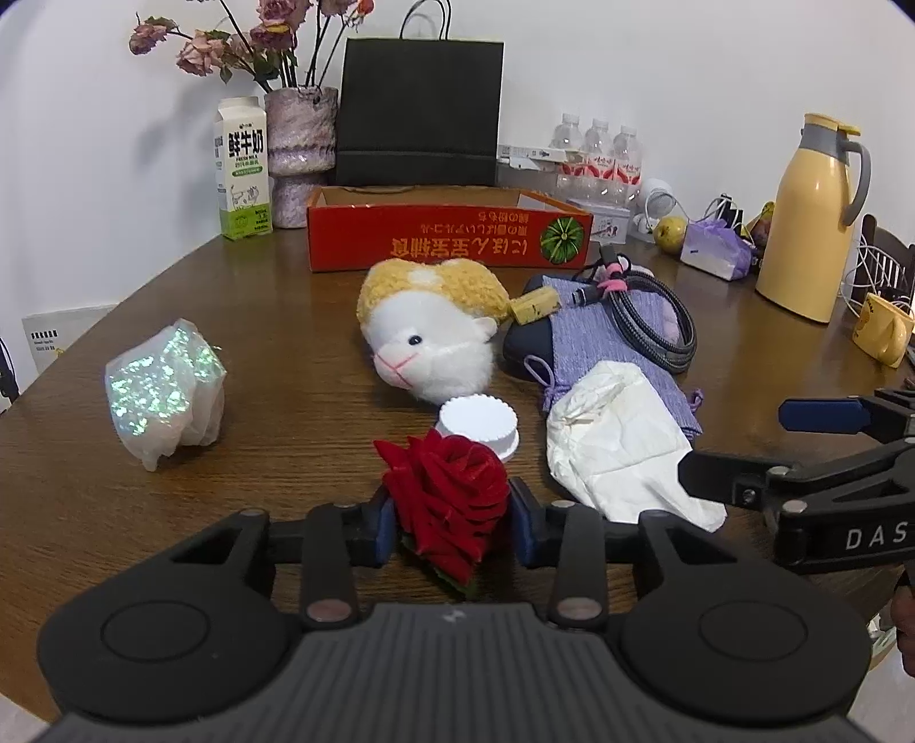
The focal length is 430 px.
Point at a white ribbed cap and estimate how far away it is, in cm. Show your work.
Position in the image: (484, 419)
Opposite edges: (443, 405), (518, 438)
Apparent size = sqrt((518 - 443)^2 + (438 - 405)^2) = 82 px
True size: about 4.0 cm
Depth = focal length * true size / apparent size = 430 * 4.0 / 82 = 21.0 cm
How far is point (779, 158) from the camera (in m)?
0.727
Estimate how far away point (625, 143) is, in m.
0.700
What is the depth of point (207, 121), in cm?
60.9
